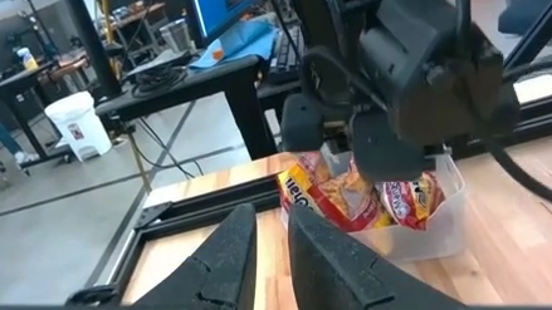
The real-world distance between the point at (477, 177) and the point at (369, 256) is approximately 53 cm.
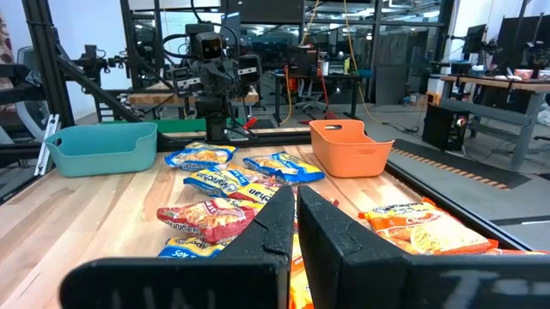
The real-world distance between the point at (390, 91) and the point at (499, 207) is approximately 374 cm.
